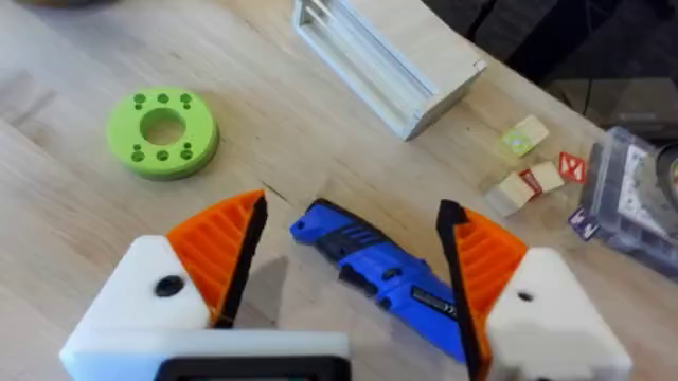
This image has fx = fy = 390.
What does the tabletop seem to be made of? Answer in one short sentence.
It seems to be made of light-coloured wood.
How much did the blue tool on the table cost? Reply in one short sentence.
I can't tell its price from the photo.
Report the depth value at the white ridged box at (387,65).
40.2 cm
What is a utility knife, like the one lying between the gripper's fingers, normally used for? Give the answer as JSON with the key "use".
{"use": "cutting materials such as cardboard, tape or plastic"}
